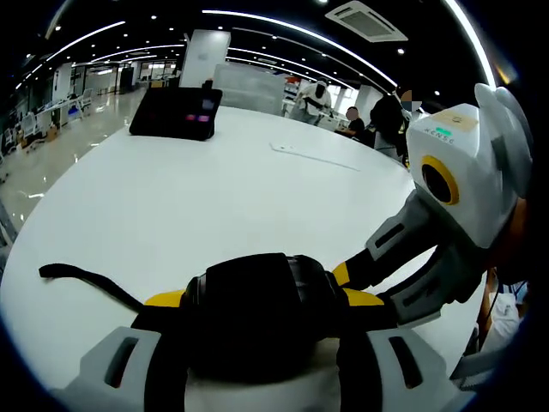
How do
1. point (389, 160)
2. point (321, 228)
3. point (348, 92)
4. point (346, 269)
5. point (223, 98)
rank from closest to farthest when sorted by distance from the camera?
point (346, 269), point (321, 228), point (223, 98), point (389, 160), point (348, 92)

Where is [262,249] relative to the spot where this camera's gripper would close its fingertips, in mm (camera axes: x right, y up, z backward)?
(-11, 16, -78)

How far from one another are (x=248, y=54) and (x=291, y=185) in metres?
6.673

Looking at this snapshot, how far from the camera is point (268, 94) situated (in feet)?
3.237

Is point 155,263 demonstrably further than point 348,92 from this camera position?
No

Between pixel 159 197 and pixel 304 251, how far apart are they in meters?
0.198

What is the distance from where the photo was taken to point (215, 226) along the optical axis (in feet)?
0.660

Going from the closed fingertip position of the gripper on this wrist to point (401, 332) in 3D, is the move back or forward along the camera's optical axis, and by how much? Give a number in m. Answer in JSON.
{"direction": "back", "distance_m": 0.068}

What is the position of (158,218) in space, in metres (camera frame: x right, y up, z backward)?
(-0.129, -0.010, -0.183)

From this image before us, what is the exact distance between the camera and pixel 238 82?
896 mm

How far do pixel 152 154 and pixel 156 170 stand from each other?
7.4 cm

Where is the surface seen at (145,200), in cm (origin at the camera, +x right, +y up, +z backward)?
(-16.2, 1.2, -19.8)

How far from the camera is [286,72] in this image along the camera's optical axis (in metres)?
4.848

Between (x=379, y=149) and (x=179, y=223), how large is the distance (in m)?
1.562

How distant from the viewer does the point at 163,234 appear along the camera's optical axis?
169 millimetres

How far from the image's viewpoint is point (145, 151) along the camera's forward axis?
296mm

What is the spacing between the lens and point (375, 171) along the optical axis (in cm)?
63.5

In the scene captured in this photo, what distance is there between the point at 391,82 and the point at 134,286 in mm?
6359

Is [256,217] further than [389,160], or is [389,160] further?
[389,160]

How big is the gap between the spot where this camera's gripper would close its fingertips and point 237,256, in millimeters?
73

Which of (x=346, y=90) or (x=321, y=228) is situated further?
(x=346, y=90)

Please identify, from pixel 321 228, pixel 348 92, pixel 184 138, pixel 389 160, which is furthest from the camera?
pixel 348 92

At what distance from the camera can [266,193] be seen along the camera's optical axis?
28.1cm

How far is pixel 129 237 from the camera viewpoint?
151 mm

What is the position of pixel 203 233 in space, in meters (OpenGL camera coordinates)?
(-0.072, -0.026, -0.189)

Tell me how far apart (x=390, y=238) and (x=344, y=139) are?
1.083m

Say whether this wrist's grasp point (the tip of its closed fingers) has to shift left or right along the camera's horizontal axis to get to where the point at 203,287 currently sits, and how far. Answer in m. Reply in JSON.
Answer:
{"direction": "left", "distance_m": 0.034}
